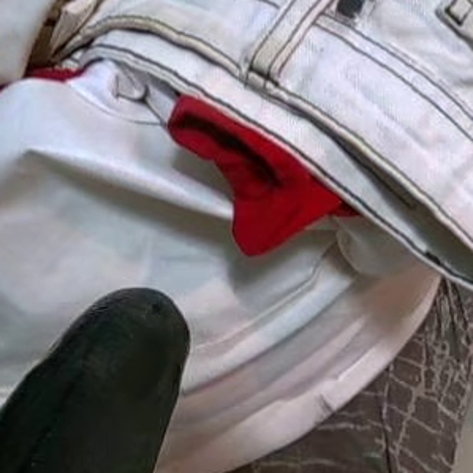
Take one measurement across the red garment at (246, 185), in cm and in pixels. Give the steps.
Actual span ≈ 5.4 cm
Edge pixels: (170, 120), (299, 231)
Span in the image = √((299 − 170)² + (231 − 120)²) = 170 px
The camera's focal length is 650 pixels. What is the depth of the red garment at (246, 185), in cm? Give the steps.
Depth = focal length × actual span / span in the image = 650 × 5.4 / 170 = 20.6 cm
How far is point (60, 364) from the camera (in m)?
0.075
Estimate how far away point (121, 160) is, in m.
0.215
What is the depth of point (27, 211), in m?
0.226
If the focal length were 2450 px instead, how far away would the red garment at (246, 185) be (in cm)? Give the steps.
Depth = focal length × actual span / span in the image = 2450 × 5.4 / 170 = 77.8 cm
